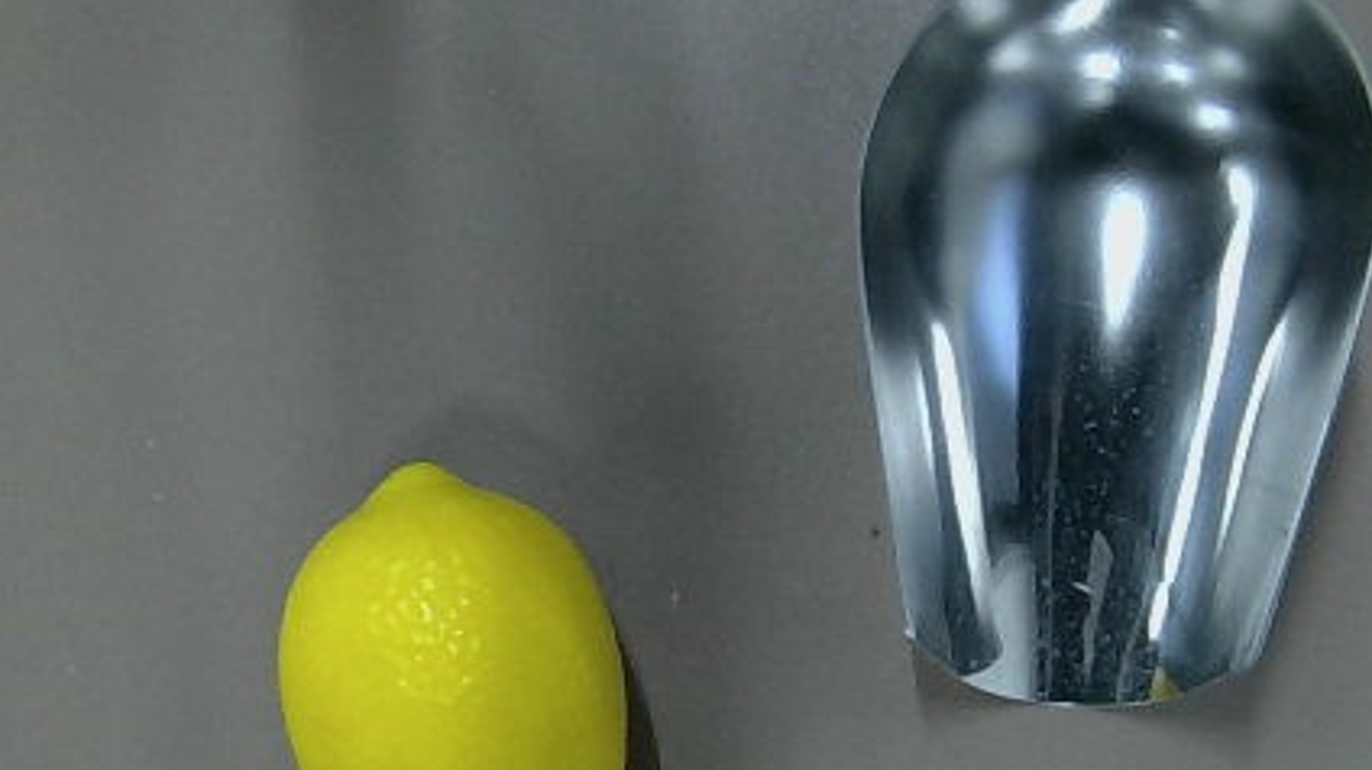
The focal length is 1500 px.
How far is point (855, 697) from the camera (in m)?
0.324
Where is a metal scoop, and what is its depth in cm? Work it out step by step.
Position in the image: (1121, 189)
Edge pixels: (865, 268), (1370, 268)
Span in pixels = 1370 - 865 = 505 px
Actual span ~ 9.5 cm
Distance = focal length * actual span / span in pixels = 1500 * 9.5 / 505 = 28.2 cm
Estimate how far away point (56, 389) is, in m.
0.345
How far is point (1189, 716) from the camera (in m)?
0.317
